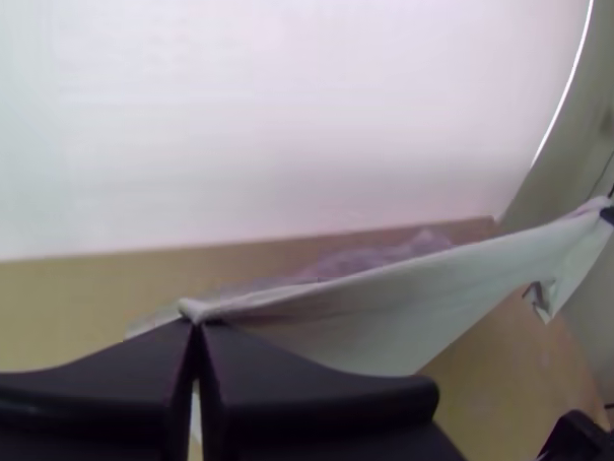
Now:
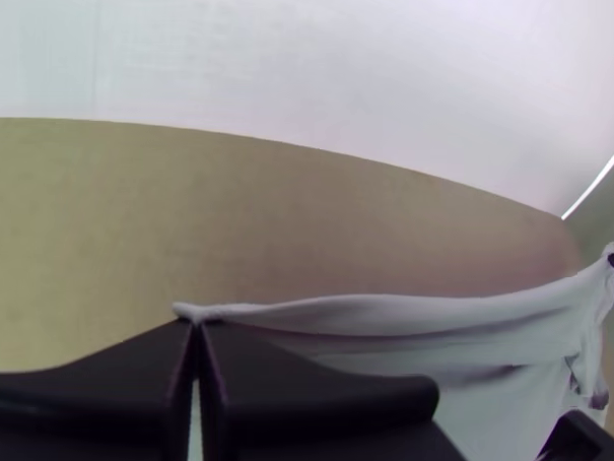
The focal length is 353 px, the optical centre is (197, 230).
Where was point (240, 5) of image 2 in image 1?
[157, 172]
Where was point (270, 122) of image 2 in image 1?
[196, 233]
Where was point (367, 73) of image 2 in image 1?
[256, 186]
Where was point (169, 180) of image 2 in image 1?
[135, 290]
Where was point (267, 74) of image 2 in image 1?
[186, 206]
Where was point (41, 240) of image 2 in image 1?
[69, 337]
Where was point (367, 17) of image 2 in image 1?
[245, 152]
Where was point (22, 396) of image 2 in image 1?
on the gripper
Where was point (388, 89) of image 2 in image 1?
[275, 190]
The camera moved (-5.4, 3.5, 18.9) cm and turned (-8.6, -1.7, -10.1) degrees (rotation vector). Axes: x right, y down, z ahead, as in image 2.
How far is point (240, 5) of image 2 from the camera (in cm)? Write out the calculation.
Match in image 1: (157, 172)
Lens distortion: too large to triangulate
Depth ≈ 24.1 cm
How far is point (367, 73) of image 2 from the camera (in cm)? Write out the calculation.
Match in image 1: (256, 186)
Lens distortion: too large to triangulate
Depth ≈ 29.4 cm
